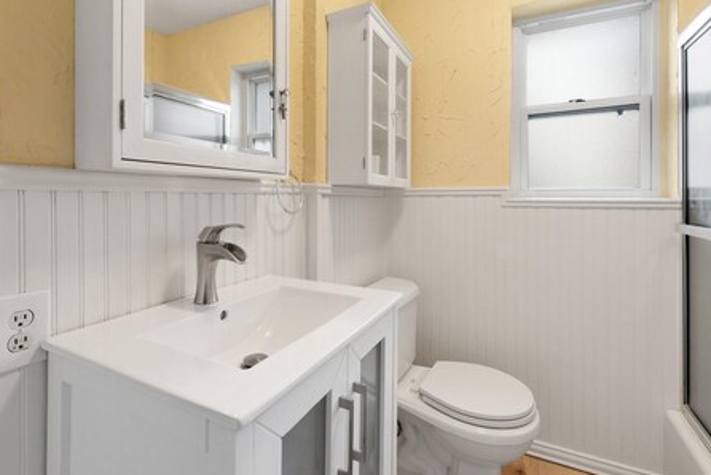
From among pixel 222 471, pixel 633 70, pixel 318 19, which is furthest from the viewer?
pixel 633 70

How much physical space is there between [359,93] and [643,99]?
1.28 meters

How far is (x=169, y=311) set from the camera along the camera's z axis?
0.81 meters

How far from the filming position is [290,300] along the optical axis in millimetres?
1017

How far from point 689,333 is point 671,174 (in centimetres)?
62

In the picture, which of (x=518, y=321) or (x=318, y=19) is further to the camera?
(x=518, y=321)

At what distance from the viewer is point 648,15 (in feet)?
5.15

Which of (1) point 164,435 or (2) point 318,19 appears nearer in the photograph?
(1) point 164,435

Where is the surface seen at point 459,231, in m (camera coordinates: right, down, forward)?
(0.50, -0.04, 1.78)

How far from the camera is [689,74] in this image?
1286 mm

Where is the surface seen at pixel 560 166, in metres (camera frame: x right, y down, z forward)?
(0.98, -0.35, 1.76)

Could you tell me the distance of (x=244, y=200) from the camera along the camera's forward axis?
107cm

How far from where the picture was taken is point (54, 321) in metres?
0.66

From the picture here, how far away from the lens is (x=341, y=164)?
1360 mm

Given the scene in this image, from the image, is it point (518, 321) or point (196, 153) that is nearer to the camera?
point (196, 153)

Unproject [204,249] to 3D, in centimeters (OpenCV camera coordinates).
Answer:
(-35, 2, 84)

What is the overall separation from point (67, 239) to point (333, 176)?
34.4 inches

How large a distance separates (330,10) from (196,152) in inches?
38.2

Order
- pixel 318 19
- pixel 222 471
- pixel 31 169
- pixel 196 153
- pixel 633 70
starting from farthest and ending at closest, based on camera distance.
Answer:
pixel 633 70 > pixel 318 19 > pixel 196 153 > pixel 31 169 > pixel 222 471

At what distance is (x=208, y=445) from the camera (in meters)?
0.46

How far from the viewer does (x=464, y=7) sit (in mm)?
1697

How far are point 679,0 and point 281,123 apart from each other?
63.4 inches

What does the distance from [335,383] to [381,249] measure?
1218 millimetres
